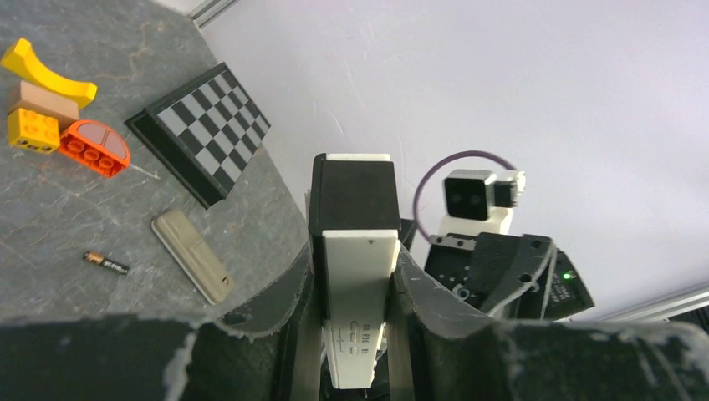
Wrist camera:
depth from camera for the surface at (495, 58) 72 cm
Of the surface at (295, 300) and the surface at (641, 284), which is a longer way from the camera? the surface at (641, 284)
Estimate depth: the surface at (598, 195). 75 cm
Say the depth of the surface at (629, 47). 68 cm
